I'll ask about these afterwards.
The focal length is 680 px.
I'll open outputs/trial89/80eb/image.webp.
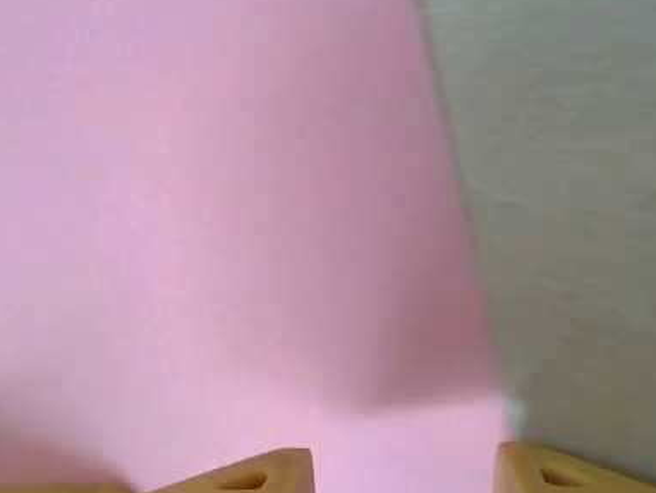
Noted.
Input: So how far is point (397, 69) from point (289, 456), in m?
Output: approx 0.050 metres
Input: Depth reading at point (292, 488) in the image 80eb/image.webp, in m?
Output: Looks like 0.080 metres.
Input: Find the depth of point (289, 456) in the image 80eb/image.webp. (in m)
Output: Looks like 0.088 metres.
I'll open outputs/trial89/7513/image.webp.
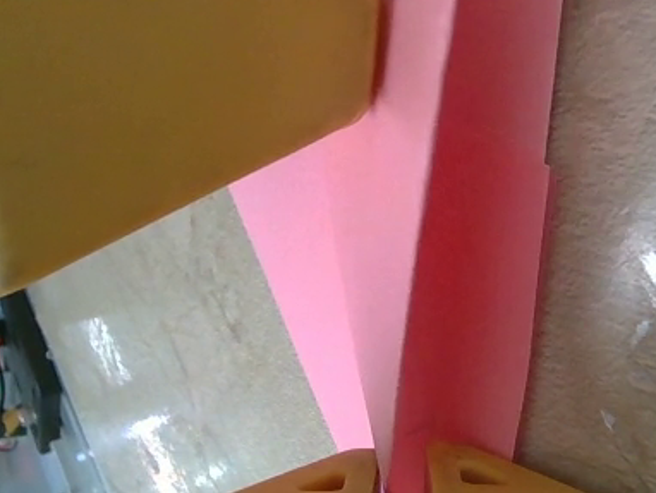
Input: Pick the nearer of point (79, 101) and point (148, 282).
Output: The closer one is point (79, 101).
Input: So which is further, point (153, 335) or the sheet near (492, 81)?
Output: Point (153, 335) sits farther back.
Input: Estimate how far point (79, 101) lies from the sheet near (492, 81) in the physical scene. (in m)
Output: Approximately 0.039 metres.
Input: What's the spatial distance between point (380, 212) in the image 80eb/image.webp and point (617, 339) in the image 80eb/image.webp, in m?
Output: ~0.032 metres
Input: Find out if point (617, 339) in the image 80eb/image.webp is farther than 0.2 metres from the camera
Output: no
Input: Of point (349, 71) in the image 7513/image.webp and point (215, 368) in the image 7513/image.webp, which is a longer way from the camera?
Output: Point (215, 368) in the image 7513/image.webp is the farther one.
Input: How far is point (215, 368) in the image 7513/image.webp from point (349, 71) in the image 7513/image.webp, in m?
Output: I get 0.117 metres.
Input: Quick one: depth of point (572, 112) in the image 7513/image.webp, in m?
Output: The depth is 0.066 metres.
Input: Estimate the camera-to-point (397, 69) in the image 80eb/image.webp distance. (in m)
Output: 0.078 metres or so.
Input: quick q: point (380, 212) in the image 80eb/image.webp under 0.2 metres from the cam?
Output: yes
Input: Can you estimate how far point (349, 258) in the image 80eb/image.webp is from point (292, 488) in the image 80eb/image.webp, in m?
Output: Best guess: 0.029 metres.
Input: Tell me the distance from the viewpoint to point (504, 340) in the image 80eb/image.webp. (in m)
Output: It's about 0.086 metres away.
